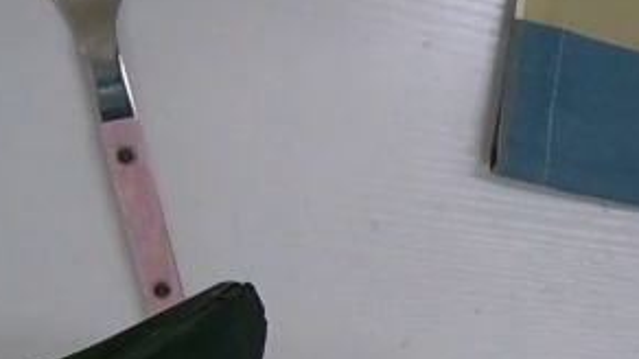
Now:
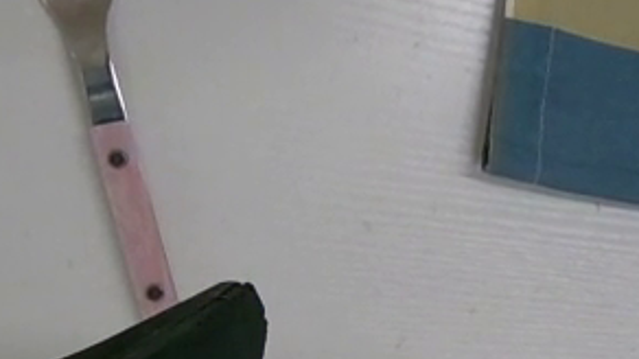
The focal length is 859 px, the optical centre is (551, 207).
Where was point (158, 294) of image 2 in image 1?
[165, 291]
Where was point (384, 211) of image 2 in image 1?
[391, 210]
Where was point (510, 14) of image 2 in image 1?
[521, 15]
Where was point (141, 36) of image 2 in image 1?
[150, 32]
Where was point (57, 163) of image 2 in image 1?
[66, 158]
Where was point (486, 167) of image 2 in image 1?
[494, 168]
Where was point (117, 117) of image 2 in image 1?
[126, 113]
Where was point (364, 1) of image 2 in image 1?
[374, 0]
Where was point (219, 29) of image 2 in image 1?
[229, 27]
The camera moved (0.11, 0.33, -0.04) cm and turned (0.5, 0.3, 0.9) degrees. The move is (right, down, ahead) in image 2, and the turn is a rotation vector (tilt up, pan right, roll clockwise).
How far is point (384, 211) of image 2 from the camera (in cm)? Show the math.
Same point in image 1: (391, 210)
Lens distortion: small
With the camera's turn undone = (391, 210) rotated by (-0.5, -0.3, -0.9) degrees = (386, 220)
Disparity in y = 220 - 211 = 9 px, too small to triangulate
Depth by eye ≈ 31.4 cm
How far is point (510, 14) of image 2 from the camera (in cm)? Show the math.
Same point in image 1: (521, 15)
Lens distortion: small
With the camera's turn undone = (521, 15) rotated by (-0.5, -0.3, -0.9) degrees = (514, 23)
Disparity in y = 23 - 14 = 9 px, too small to triangulate
Depth by eye ≈ 32.0 cm
